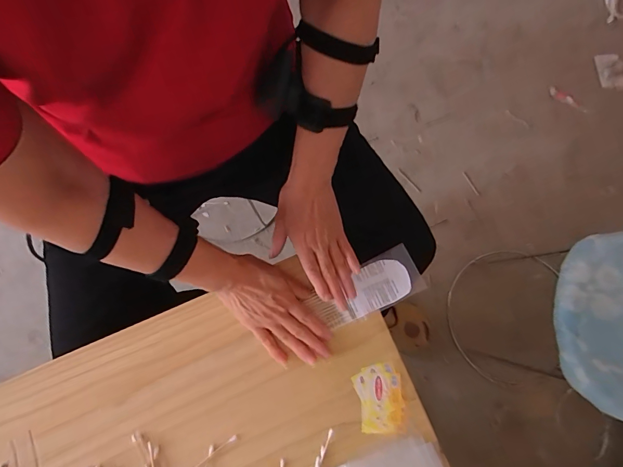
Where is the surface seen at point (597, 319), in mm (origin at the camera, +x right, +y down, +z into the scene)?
(443, 133, 575)

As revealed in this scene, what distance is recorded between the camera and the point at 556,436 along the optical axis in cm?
88.1

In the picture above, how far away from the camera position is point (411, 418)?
465mm

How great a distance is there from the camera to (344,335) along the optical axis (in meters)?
0.481

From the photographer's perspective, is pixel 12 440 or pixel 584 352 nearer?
pixel 12 440

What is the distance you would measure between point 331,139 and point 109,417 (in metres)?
0.430

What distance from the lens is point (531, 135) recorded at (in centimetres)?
103.8

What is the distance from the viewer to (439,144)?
3.507ft

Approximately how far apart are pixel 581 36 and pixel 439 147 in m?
0.581

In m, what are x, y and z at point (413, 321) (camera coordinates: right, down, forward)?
(0.255, 0.220, 0.929)

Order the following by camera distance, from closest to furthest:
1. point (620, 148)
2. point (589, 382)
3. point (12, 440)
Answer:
point (12, 440) → point (589, 382) → point (620, 148)

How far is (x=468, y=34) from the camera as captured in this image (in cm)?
109.3

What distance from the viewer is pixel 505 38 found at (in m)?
1.115

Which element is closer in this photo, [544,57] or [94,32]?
[94,32]

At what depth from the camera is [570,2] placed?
1.159 meters

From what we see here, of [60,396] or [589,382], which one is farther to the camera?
[589,382]

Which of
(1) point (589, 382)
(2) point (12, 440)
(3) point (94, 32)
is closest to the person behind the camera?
(3) point (94, 32)

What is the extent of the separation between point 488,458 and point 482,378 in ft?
0.585

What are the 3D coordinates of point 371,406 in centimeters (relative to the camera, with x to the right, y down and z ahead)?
(7.6, 21.9, 46.8)

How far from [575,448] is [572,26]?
1189mm

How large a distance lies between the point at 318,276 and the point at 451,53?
968 mm

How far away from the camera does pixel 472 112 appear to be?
3.537 feet

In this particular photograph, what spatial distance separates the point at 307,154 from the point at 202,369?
0.303m
